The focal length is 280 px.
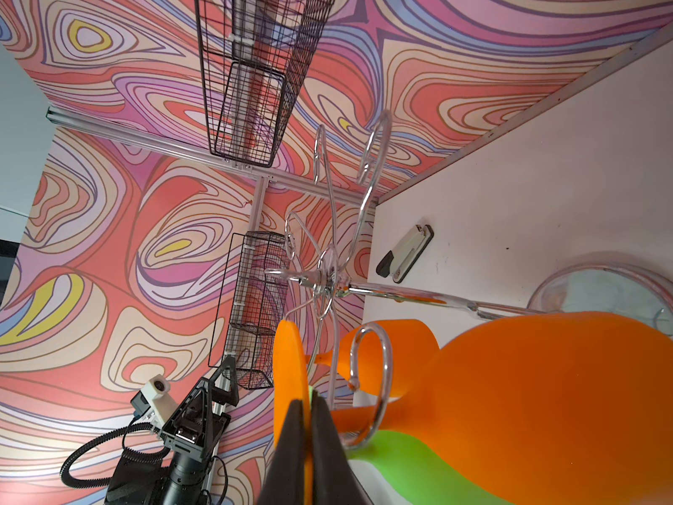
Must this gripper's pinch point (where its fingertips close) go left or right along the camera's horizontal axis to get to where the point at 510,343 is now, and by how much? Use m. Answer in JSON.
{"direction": "right", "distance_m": 0.084}

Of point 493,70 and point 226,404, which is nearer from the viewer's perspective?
point 493,70

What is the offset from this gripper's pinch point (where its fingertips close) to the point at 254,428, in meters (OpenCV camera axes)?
(-0.225, 0.417, 0.684)

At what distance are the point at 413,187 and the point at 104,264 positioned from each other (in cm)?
83.8

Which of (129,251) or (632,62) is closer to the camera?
(632,62)

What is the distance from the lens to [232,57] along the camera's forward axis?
413 mm

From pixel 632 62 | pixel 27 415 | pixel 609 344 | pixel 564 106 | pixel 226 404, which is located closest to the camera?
pixel 609 344

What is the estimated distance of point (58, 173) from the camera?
0.670 m

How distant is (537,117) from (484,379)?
19.08 inches

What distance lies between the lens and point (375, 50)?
0.442 metres

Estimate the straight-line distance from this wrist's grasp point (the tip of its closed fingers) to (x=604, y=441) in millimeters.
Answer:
108

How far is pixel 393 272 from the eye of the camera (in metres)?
0.707

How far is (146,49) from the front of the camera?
47.9 centimetres

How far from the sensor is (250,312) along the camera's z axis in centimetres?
79.0

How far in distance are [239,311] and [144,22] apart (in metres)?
0.623

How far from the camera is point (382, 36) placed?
421 millimetres

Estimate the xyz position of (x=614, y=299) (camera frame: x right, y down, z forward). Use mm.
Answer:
(281, 45, 327)

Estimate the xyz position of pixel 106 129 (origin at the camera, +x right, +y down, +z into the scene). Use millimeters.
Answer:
(-636, -318, 707)

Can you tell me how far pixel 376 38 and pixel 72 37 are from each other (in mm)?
553

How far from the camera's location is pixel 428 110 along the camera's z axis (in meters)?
0.547

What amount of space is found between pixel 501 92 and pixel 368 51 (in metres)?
0.223

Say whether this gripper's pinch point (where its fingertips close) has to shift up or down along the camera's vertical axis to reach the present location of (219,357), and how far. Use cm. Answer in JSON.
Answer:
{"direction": "down", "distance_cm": 22.7}

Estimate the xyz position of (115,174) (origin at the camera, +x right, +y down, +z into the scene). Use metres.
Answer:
(-0.617, -0.203, 0.718)

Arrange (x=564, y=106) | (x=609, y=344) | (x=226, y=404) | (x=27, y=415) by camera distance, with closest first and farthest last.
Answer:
(x=609, y=344) < (x=564, y=106) < (x=226, y=404) < (x=27, y=415)

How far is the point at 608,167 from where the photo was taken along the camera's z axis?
371mm

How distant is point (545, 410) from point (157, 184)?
90.3 centimetres

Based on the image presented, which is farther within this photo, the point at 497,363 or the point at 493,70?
the point at 493,70
